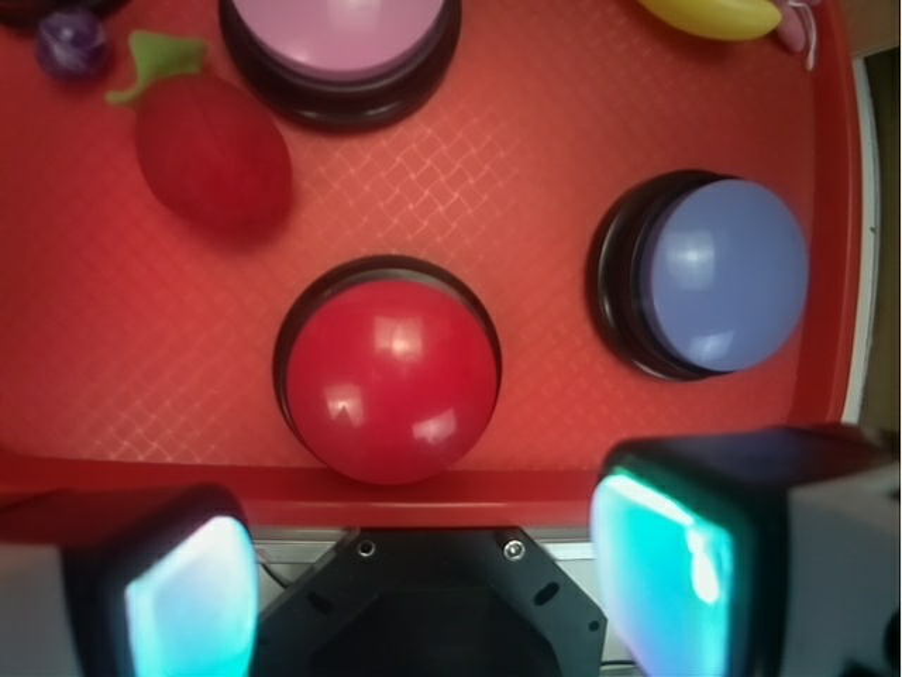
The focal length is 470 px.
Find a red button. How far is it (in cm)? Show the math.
Location: (392, 370)
Edges: (283, 377), (498, 377)
Size in pixels = 498 - 283 = 215 px
Actual size ~ 7.1 cm
Depth = focal length * actual size / size in pixels = 470 * 7.1 / 215 = 15.5 cm
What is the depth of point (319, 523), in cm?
17.7
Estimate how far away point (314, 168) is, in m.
0.174
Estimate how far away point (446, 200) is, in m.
0.182
